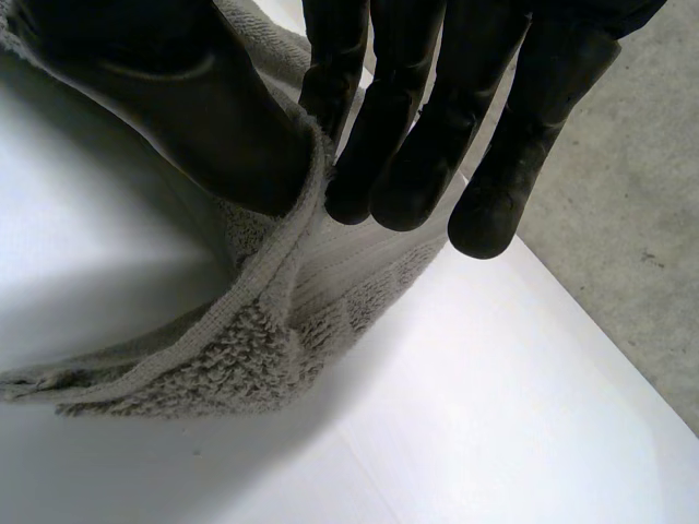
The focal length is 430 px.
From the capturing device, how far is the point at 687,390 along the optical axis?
0.558m

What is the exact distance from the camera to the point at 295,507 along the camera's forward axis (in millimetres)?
145

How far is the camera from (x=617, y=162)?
22.09 inches

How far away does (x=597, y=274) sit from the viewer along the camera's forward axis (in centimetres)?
59.3

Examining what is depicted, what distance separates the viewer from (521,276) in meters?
0.519

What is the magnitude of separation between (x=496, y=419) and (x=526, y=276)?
0.322 m

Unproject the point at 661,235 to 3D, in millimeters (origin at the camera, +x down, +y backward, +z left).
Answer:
(-30, -549, -407)

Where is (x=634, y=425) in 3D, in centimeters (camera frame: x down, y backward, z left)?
(16.7, -42.6, -28.8)

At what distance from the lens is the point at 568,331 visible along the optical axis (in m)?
0.495

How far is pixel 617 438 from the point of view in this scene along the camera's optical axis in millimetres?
373

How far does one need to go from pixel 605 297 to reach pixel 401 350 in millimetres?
486

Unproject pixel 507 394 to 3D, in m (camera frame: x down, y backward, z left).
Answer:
(0.088, -0.276, -0.104)

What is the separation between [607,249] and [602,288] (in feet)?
0.182

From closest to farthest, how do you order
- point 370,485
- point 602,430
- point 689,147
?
point 370,485 < point 602,430 < point 689,147

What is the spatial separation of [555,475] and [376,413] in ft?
0.475

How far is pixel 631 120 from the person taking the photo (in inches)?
21.48

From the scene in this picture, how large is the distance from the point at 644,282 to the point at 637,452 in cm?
26.6

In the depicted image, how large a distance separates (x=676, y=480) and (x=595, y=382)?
0.380 feet

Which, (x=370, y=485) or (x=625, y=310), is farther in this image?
(x=625, y=310)

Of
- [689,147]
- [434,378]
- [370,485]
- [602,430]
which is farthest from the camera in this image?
[689,147]

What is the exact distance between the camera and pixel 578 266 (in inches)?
23.81

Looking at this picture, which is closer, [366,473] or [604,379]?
[366,473]

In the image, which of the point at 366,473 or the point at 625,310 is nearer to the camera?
the point at 366,473
